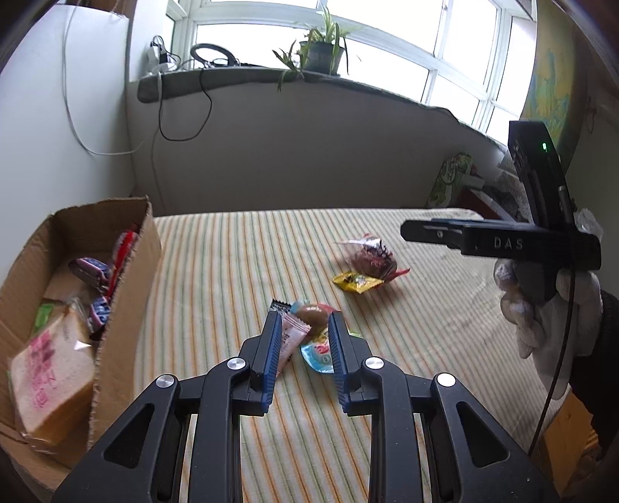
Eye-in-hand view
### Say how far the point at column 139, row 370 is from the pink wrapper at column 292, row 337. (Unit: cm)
About 12.8 centimetres.

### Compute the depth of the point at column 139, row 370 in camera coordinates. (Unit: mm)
I'd estimate 136 millimetres.

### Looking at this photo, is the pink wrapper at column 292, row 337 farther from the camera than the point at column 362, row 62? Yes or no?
no

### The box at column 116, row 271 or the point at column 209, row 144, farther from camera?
That's the point at column 209, row 144.

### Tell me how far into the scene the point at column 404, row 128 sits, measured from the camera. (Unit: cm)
About 65.8 centimetres.

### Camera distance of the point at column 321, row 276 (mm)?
Around 241 millimetres.

